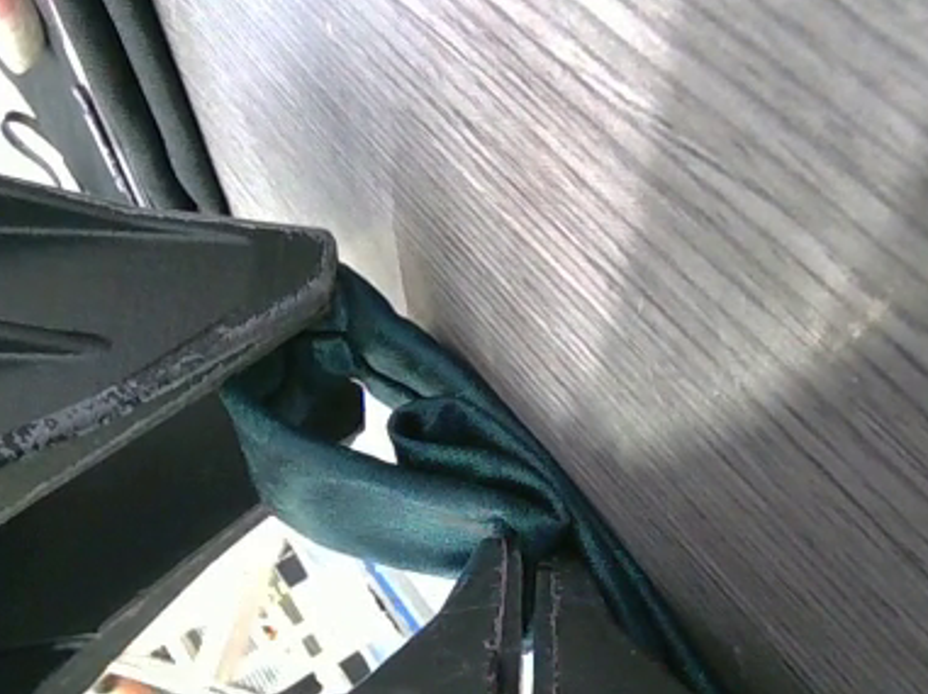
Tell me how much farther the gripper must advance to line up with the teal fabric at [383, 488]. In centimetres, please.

0.9 cm

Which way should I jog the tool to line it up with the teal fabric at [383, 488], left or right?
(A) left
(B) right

(A)

